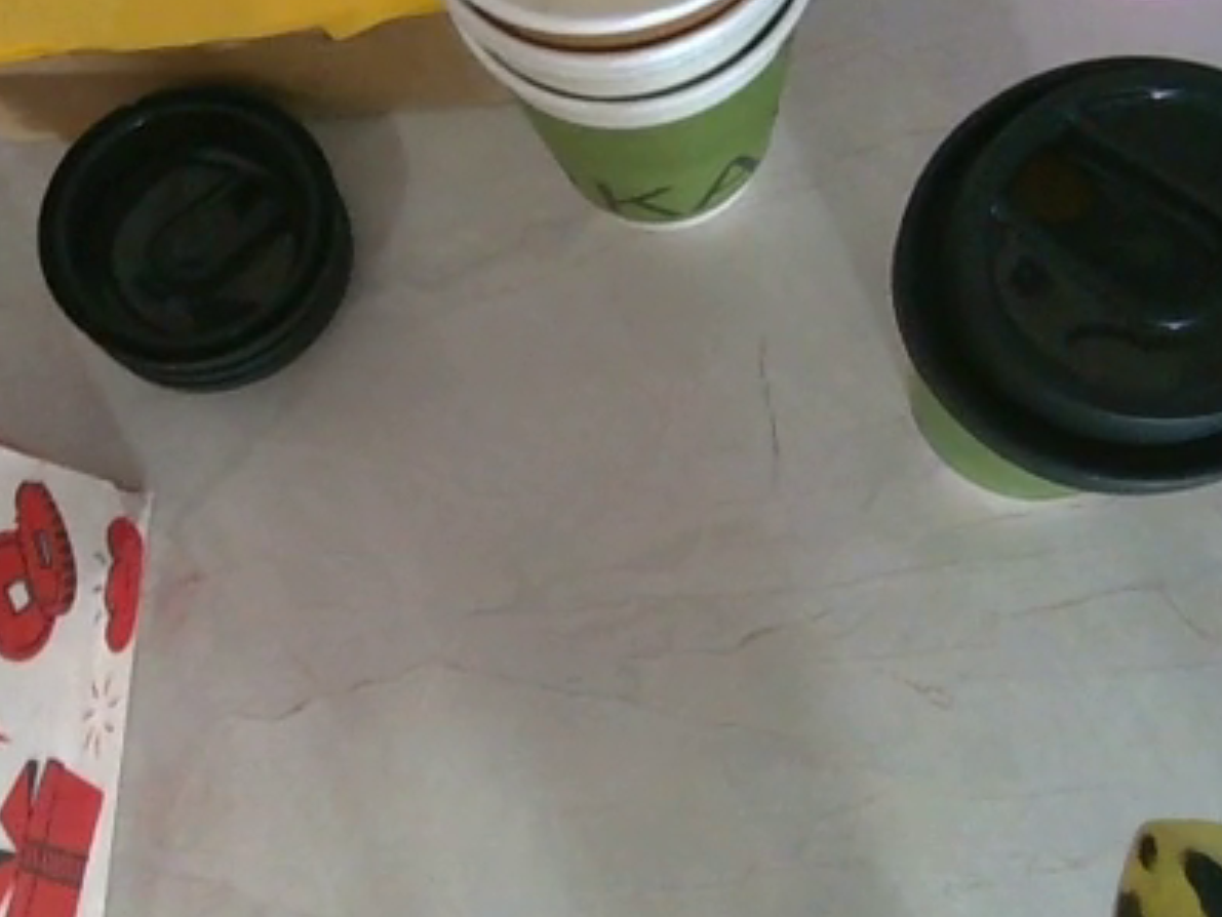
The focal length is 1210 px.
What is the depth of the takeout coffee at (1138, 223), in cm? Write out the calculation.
True size ≈ 8.5 cm
Endpoints: (1138, 56), (1138, 490)
Size in the image = 490 − 56 = 434 px
Depth = focal length × true size / size in the image = 1210 × 8.5 / 434 = 23.7 cm
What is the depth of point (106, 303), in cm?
36.2
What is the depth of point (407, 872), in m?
0.353
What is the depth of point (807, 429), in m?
0.353
